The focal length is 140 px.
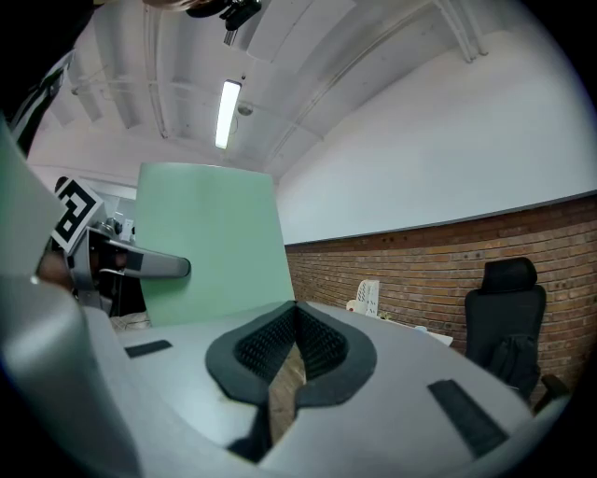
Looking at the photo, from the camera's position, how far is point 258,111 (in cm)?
158.1

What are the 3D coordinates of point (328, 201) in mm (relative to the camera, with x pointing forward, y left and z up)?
(1653, -363, 406)

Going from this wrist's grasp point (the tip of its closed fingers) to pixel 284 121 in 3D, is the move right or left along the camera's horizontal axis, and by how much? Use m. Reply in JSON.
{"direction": "left", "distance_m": 0.210}

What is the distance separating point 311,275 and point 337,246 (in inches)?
23.65

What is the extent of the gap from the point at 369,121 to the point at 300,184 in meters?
1.40

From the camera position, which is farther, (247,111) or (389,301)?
(247,111)

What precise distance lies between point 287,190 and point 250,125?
135.1 cm

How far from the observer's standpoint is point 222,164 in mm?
2678

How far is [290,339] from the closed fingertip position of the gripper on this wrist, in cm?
3.1

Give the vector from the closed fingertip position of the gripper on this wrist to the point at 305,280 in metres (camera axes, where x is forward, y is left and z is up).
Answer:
(1.913, -0.107, -0.622)

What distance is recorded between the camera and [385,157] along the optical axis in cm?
105.0

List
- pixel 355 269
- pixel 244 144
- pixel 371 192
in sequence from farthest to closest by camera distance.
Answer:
pixel 244 144 → pixel 355 269 → pixel 371 192

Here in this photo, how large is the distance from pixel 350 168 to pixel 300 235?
112.8cm

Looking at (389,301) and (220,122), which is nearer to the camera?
(389,301)

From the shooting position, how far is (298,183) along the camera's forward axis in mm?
2381

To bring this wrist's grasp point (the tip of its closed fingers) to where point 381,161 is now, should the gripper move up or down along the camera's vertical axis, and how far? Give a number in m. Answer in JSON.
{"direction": "up", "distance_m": 0.709}

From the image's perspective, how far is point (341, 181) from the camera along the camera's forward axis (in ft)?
4.93

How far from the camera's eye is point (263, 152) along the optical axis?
244.8cm

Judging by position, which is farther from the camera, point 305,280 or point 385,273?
point 305,280

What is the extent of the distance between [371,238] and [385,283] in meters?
0.43

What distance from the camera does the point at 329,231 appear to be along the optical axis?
156.9cm

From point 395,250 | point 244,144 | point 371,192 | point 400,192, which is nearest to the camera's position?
point 400,192

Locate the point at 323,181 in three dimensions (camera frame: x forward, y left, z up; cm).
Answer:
(180.0, -32.7, 71.1)

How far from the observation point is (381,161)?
108.9 cm

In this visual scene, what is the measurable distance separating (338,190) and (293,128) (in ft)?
4.23

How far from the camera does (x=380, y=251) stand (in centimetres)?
115.1

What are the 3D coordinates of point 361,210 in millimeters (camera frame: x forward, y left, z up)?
(1238, -584, 226)
